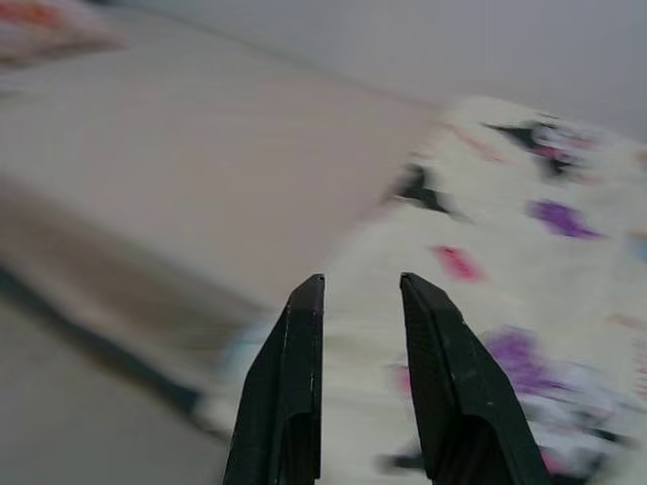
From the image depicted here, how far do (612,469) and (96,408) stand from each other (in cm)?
87.2

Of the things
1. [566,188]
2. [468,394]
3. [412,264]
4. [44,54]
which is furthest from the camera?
[44,54]

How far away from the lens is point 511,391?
2.86 inches

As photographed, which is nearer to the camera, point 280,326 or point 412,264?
point 280,326

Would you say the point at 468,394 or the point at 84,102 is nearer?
the point at 468,394

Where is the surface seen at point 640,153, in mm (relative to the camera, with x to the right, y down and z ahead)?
(699, -188, 892)

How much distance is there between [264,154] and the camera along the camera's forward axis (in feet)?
2.63

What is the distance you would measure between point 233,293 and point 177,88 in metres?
0.61

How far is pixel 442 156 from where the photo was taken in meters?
0.78

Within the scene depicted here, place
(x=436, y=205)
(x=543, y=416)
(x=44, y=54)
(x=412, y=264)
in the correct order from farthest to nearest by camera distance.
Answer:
1. (x=44, y=54)
2. (x=436, y=205)
3. (x=412, y=264)
4. (x=543, y=416)

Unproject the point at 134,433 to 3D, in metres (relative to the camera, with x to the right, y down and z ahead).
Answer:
(-0.372, 0.389, 0.816)

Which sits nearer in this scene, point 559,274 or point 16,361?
point 559,274

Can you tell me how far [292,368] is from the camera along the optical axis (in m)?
0.07

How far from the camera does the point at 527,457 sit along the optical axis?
0.206 ft

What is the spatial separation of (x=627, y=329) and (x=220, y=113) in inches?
31.35

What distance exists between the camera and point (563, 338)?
460mm

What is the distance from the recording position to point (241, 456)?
6.3 centimetres

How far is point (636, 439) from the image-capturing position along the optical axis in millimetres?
366

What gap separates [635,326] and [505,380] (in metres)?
0.54

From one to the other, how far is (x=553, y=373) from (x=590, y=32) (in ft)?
2.76

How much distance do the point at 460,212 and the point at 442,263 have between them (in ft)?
0.54

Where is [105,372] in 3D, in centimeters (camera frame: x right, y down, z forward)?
(-46.5, 28.7, 88.1)

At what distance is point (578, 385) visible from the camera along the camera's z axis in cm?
39.8
